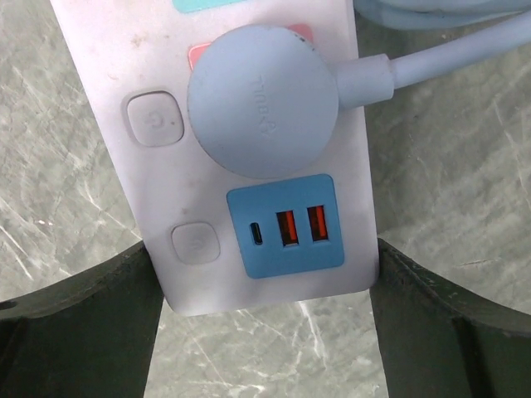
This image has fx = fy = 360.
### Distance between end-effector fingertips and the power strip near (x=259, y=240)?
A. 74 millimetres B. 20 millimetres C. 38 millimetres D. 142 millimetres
C. 38 millimetres

